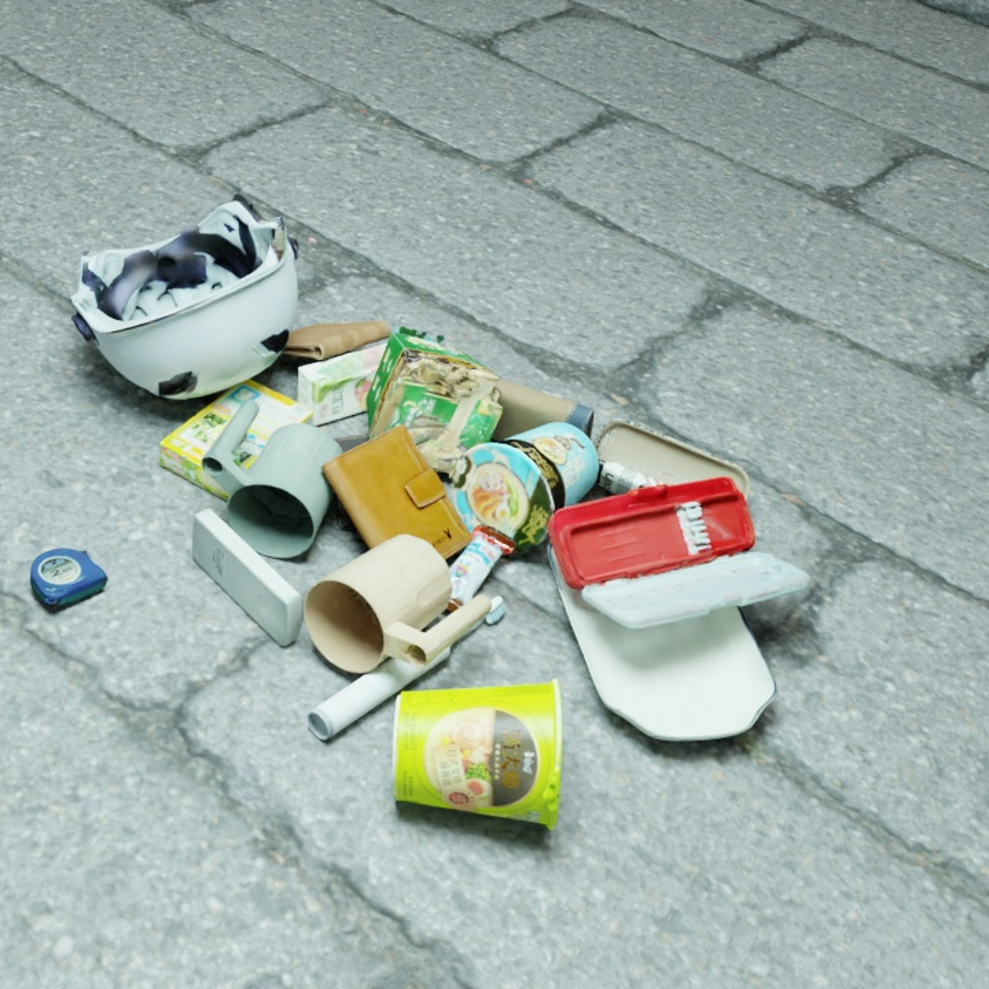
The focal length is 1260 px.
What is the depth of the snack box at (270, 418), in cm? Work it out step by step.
Opposite edges: (185, 479), (278, 392)
Actual size across the view ≈ 12.4 cm
Apparent size = √((278 − 185)² + (479 − 392)²) = 127 px
Distance from the camera = focal length × actual size / apparent size = 1260 × 12.4 / 127 = 123.0 cm
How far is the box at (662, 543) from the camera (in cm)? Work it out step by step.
Opposite edges: (548, 523), (809, 584)
Actual size across the view ≈ 23.6 cm
Apparent size = √((809 − 548)² + (584 − 523)²) = 268 px
Distance from the camera = focal length × actual size / apparent size = 1260 × 23.6 / 268 = 111.0 cm
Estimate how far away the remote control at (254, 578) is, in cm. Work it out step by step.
Opposite edges: (193, 525), (300, 629)
Actual size across the view ≈ 12.8 cm
Apparent size = √((300 − 193)² + (629 − 525)²) = 149 px
Distance from the camera = focal length × actual size / apparent size = 1260 × 12.8 / 149 = 108.2 cm
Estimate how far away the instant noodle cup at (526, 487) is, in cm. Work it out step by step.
Opposite edges: (572, 424), (471, 529)
Actual size across the view ≈ 13.8 cm
Apparent size = √((572 − 471)² + (529 − 424)²) = 146 px
Distance from the camera = focal length × actual size / apparent size = 1260 × 13.8 / 146 = 119.1 cm
